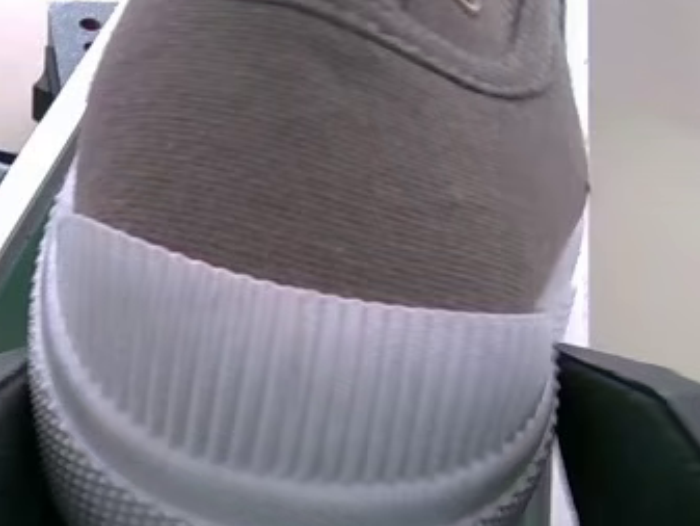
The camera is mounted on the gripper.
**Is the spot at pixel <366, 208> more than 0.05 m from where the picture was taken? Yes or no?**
Yes

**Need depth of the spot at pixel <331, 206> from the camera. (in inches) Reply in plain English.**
From the viewpoint of this photo, the spot at pixel <331, 206> is 3.0 in away.

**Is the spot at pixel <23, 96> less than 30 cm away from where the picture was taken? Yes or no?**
Yes

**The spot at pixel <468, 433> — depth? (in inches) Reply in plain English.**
The spot at pixel <468, 433> appears at a camera distance of 3.1 in.

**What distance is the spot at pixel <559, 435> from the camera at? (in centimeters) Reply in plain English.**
The spot at pixel <559, 435> appears at a camera distance of 9.9 cm.

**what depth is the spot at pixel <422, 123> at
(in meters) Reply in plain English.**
The distance between the lens and the spot at pixel <422, 123> is 0.082 m.

